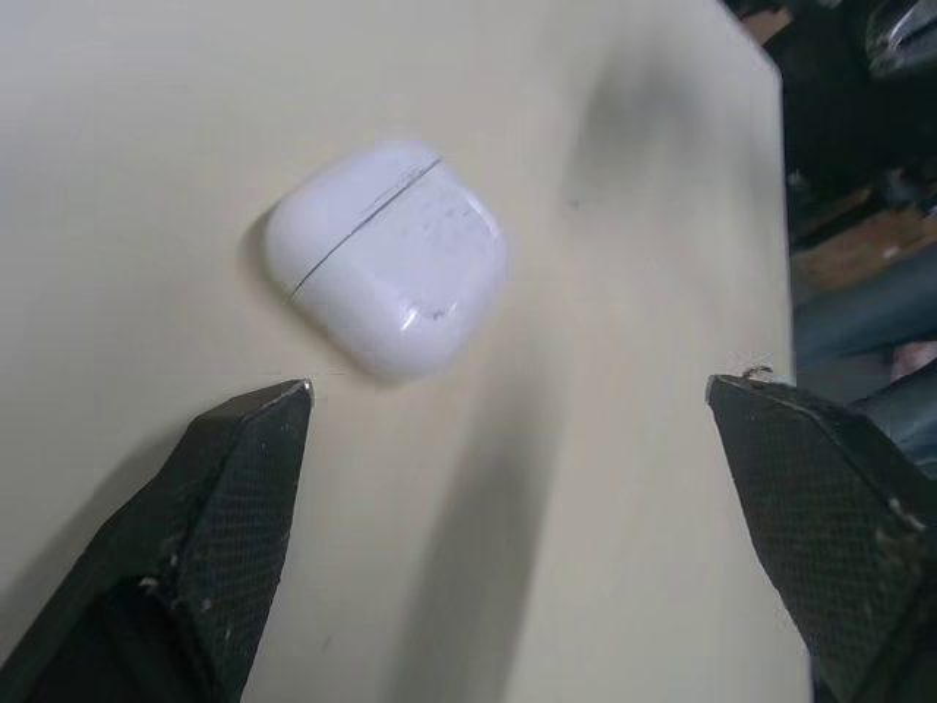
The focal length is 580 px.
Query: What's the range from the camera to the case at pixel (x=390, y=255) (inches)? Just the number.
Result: 4.1
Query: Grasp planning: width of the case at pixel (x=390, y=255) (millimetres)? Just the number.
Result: 41
